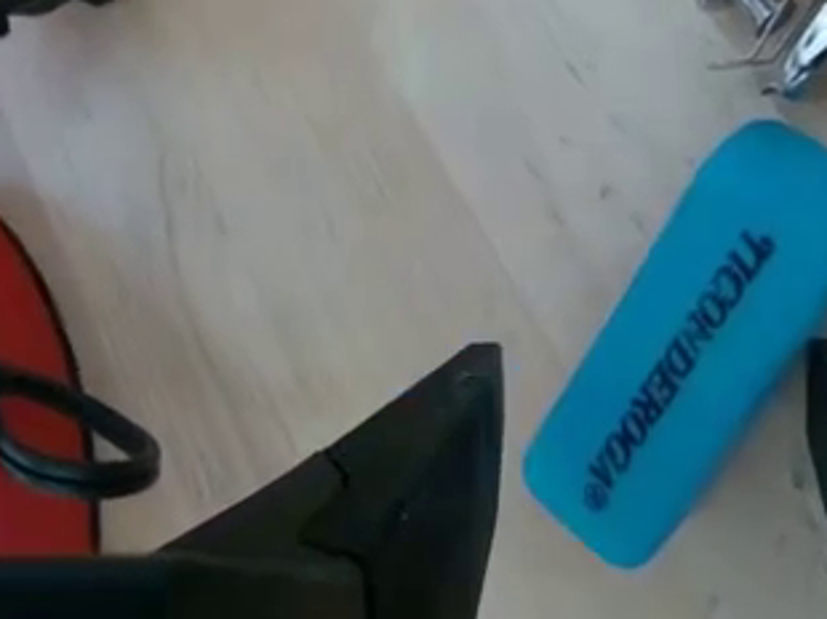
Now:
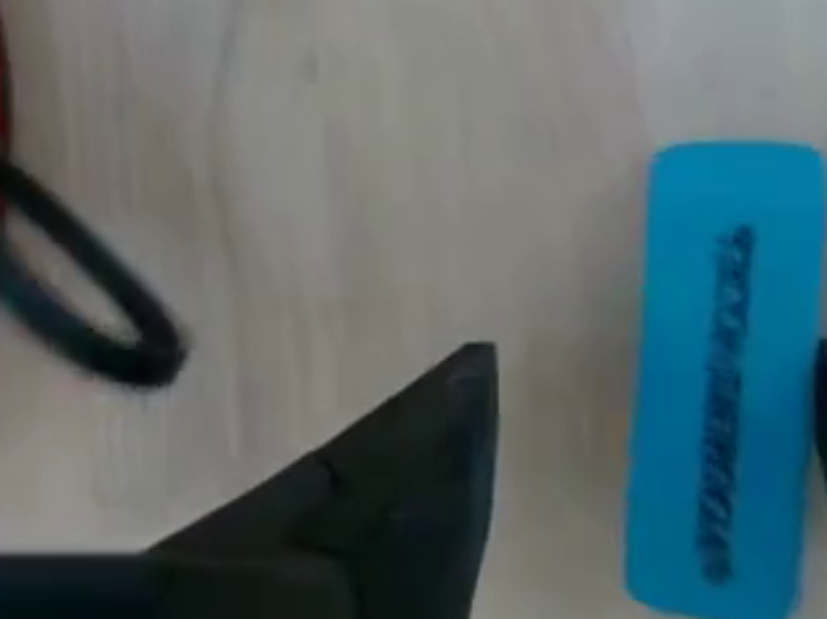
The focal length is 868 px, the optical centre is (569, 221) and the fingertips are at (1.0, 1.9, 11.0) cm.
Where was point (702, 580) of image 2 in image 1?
[583, 504]
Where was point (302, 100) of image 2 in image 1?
[224, 248]
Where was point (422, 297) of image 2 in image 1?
[351, 358]
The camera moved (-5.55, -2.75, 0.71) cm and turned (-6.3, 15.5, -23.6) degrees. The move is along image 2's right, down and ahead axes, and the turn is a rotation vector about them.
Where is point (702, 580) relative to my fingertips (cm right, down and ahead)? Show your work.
Same point in image 1: (583, 504)
Lens distortion: small
With the camera's turn undone = (583, 504) rotated by (6.3, -15.5, 23.6) degrees = (253, 348)
Parallax in x = 253 - 702 = -449 px
Pixels from centre = 253 - 569 = -316 px
Depth = (focal length * move right - pixels from centre * move ahead) / parallax = (868 * (-5.55) - (-316) * 0.71) / (-449) = (-4817.4 - (-224.36)) / (-449) = -4593.04 / (-449) = 10.2 cm
Right of the camera = (x - centre x) * depth / focal length = (702 - 569) * 10.2 / 868 = 1.6 cm
Down from the camera = (y - centre y) * depth / focal length = (580 - 221) * 10.2 / 868 = 4.2 cm
From the fingertips = (right, down, depth) - fingertips = (1.6, 4.2, 10.2) - (1.0, 1.9, 11.0) = (0.6, 2.3, -0.8) cm
Between the fingers? no
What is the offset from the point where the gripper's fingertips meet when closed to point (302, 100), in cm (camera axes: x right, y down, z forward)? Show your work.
Same point in image 1: (224, 248)
Lens distortion: small
With the camera's turn undone = (224, 248) rotated by (6.3, -15.5, 23.6) degrees = (-45, -68)
Parallax in x = -45 - 302 = -347 px
Pixels from centre = -45 - 569 = -614 px
Depth = (focal length * move right - pixels from centre * move ahead) / parallax = (868 * (-5.55) - (-614) * 0.71) / (-347) = (-4817.4 - (-435.94)) / (-347) = -4381.46 / (-347) = 12.6 cm
Right of the camera = (x - centre x) * depth / focal length = (302 - 569) * 12.6 / 868 = -3.9 cm
Down from the camera = (y - centre y) * depth / focal length = (100 - 221) * 12.6 / 868 = -1.8 cm
From the fingertips = (right, down, depth) - fingertips = (-3.9, -1.8, 12.6) - (1.0, 1.9, 11.0) = (-4.9, -3.7, 1.6) cm
Between the fingers? no
